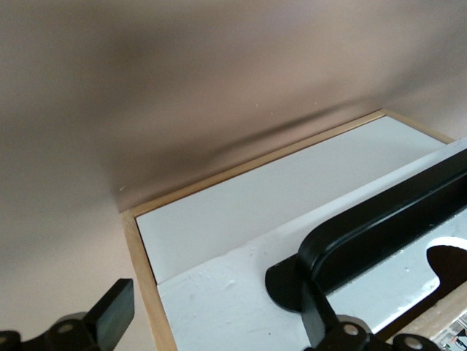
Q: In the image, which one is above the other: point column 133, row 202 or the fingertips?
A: point column 133, row 202
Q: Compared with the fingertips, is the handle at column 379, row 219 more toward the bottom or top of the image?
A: top
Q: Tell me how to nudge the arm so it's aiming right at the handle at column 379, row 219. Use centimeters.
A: right: 9.7 centimeters / up: 3.7 centimeters
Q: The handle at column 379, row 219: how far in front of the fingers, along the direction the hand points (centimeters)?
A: roughly 0.9 centimeters
